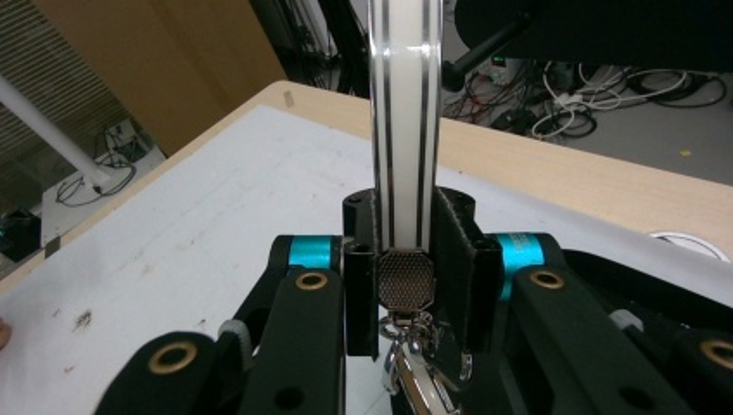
Ranking the spot at x=583, y=381 and the spot at x=350, y=336 by distance from the camera, which comes out farther?
Answer: spot at x=350, y=336
Please determine whether the spot at x=659, y=218 is closer to the camera than the small metal clip at pixel x=403, y=279. Reply YES or NO.
Answer: NO
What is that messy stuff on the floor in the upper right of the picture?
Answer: It is a tangle of cables.
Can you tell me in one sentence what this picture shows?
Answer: A black robotic gripper holds a pale strap with shiny metal hardware above a table covered with a white sheet, with tangled cables on the floor behind.
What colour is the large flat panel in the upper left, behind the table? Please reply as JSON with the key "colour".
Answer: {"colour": "brown"}
